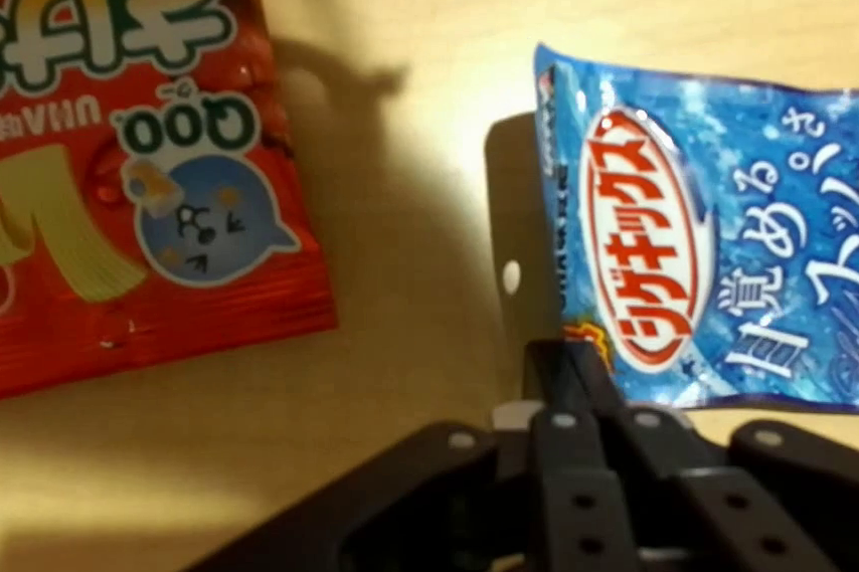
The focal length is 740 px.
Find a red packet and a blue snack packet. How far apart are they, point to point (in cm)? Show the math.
Red packet: at (106, 246), depth: about 17.8 cm
Blue snack packet: at (732, 186), depth: about 17.5 cm
Gap across the image: about 15.0 cm
Depth gap = 17.8 - 17.5 = 0.3 cm
Distance = sqrt(gap across the image^2 + depth gap^2) = sqrt(15.0^2 + 0.3^2) = 15.0 cm
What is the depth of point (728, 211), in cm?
17.6
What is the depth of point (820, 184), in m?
0.178
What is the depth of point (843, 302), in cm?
17.7
